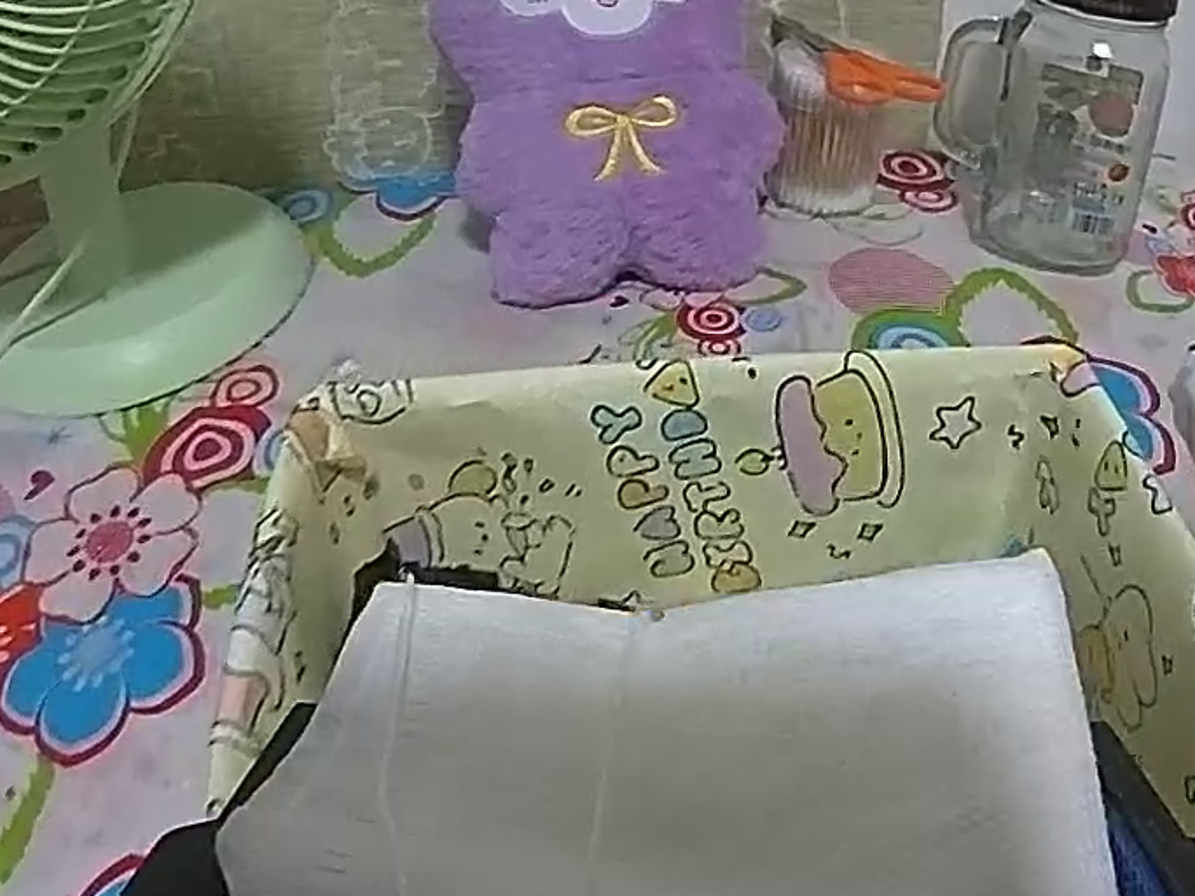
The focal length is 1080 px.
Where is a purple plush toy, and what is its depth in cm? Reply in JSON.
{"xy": [589, 2], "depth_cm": 40.7}
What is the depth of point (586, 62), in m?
0.408
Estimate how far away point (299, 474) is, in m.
0.223
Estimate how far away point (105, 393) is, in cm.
39.1
